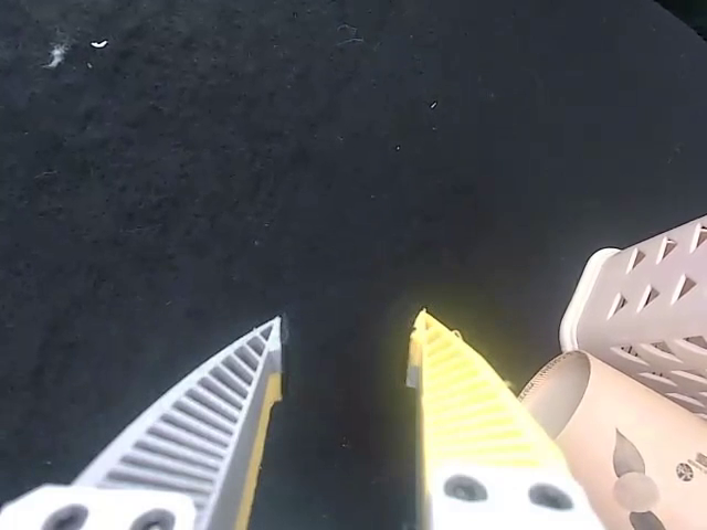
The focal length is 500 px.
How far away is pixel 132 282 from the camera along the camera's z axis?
0.19 metres

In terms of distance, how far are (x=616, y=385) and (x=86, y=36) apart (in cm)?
24.3

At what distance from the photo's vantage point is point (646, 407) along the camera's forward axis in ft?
0.54

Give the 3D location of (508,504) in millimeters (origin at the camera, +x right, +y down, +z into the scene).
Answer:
(25, 36, 75)

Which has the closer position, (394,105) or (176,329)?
(176,329)

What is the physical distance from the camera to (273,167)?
21.8cm

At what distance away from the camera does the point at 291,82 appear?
0.761 ft

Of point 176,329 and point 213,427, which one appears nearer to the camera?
point 213,427

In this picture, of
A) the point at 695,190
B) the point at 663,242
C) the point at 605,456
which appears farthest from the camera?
the point at 695,190

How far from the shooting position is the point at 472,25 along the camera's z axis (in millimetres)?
271

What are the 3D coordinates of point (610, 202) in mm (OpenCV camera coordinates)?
(139, -29, 261)

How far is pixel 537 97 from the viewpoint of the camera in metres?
0.27

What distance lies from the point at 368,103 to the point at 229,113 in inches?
2.60

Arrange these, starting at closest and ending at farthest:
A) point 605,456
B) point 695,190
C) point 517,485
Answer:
point 517,485 < point 605,456 < point 695,190

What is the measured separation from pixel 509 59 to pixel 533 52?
17 mm

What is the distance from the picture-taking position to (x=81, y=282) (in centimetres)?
18.5

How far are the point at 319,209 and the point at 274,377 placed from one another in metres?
0.12

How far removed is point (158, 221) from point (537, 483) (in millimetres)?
165

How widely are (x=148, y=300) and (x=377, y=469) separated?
0.11 meters

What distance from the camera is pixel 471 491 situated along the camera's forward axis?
7.9 centimetres

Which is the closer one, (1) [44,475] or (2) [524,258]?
(1) [44,475]

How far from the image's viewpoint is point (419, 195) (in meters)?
0.23

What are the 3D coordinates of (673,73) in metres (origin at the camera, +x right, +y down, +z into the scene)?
(0.200, -0.111, 0.302)
